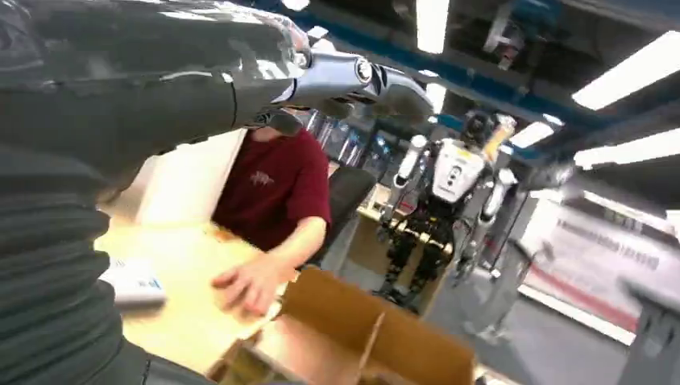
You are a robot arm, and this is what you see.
Which of the spot at column 420, row 239 and the spot at column 333, row 295 is at the front, depth-wise? -> spot at column 333, row 295
The spot at column 296, row 319 vs the spot at column 411, row 248: is the first one nearer the camera? True or false? -> true
Say how far the spot at column 333, row 295 is from the spot at column 448, row 368. (Unit: millimeters) Just the number. -> 130
Roughly how far is the spot at column 469, row 190 from the spot at column 420, row 239 in the actual scene in millimeters? Just the number. -> 376
Tell which is farther away: the spot at column 448, row 368 or the spot at column 469, row 190. -> spot at column 469, row 190
How much is the distance from the spot at column 296, row 319 to the spot at column 411, row 248 in millimeters? Just the number. -> 1616
What distance separates the spot at column 338, row 304 from the camera in millimeters? Just the number. -> 345
